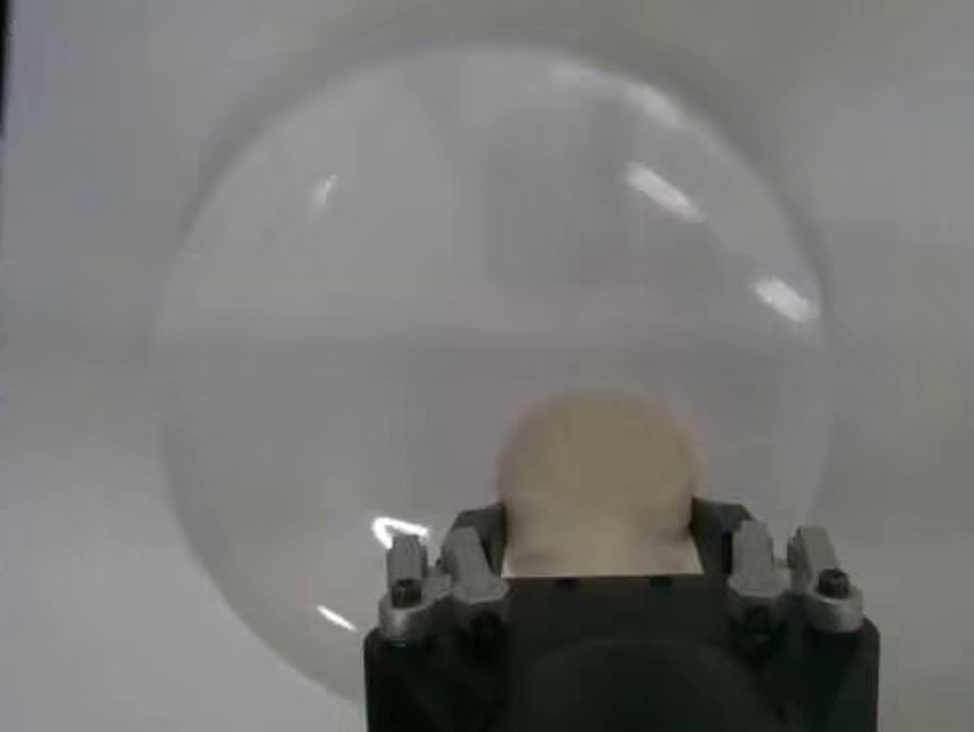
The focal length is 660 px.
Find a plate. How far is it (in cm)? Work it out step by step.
Pixel: (344, 339)
Opposite edges: (167, 451), (790, 228)
Apparent size = sqrt((790 - 167)^2 + (451 - 228)^2) = 662 px
Real size ≈ 31.8 cm
Depth = focal length * real size / apparent size = 660 * 31.8 / 662 = 31.7 cm
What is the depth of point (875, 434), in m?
0.35
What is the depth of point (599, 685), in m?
0.12
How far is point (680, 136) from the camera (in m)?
0.33
